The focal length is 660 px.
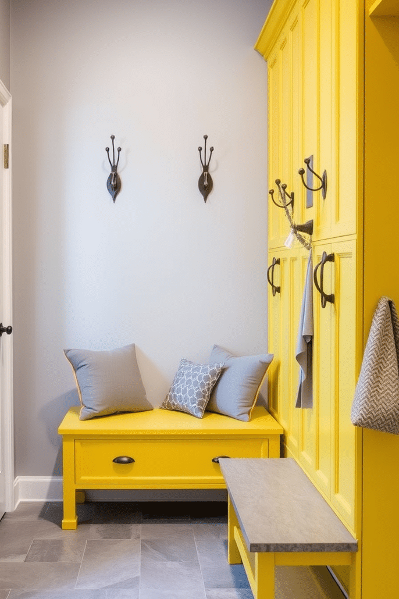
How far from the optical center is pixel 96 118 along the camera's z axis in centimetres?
357

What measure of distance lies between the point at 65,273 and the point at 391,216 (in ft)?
6.62

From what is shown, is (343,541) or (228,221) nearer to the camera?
(343,541)

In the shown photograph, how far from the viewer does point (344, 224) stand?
2149mm

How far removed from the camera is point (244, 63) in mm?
3603

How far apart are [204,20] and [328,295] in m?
2.01

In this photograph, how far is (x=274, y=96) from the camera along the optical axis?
345cm

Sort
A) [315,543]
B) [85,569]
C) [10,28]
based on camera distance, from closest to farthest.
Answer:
[315,543], [85,569], [10,28]

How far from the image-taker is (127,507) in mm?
3522

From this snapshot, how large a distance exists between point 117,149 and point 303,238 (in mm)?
1385

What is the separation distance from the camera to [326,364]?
235 centimetres

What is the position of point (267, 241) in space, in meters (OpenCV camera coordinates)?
(0.37, -0.32, 3.62)

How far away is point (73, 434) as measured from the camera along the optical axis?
313cm

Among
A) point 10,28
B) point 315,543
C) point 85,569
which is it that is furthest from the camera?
point 10,28

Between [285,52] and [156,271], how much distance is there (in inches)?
49.7

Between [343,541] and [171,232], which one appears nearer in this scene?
[343,541]

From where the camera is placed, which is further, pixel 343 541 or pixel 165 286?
pixel 165 286

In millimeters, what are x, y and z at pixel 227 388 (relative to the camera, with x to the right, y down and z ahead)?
(139, 450, 3343)

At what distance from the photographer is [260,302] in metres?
3.62

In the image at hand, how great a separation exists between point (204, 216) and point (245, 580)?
1.85 metres

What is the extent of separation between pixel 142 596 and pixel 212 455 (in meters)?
0.86

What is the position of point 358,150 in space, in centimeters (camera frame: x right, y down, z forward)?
(47, -44, 203)

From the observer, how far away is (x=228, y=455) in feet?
10.4
